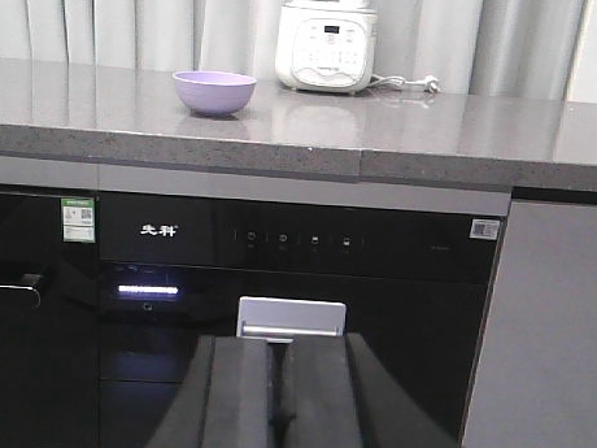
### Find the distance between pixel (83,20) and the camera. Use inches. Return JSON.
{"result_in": 56.2}

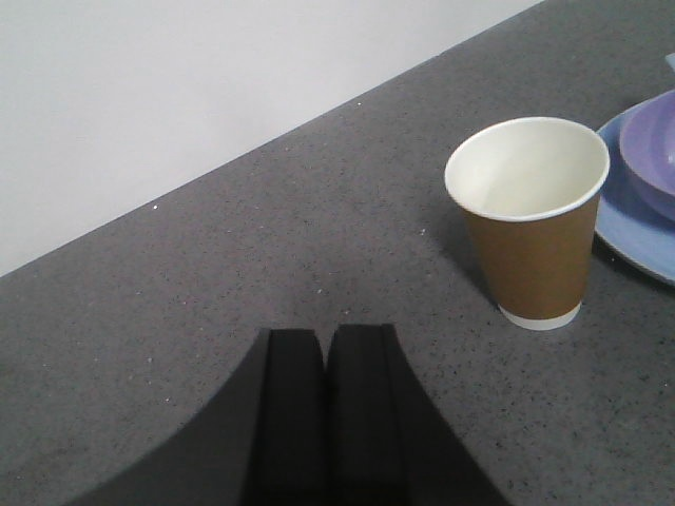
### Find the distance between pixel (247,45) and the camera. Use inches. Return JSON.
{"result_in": 23.6}

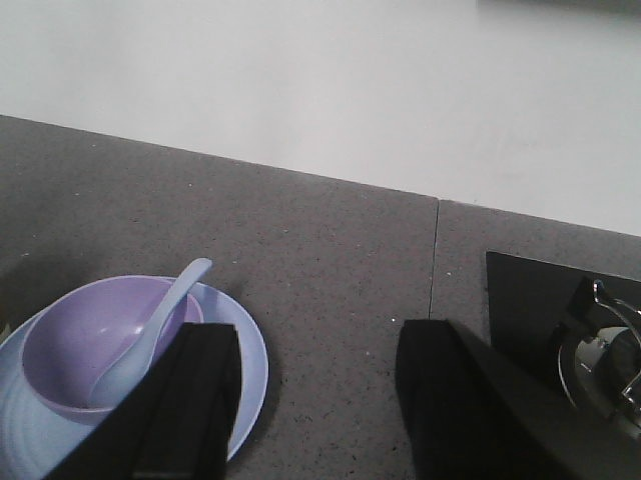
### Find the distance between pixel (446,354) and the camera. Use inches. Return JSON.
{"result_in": 3.8}

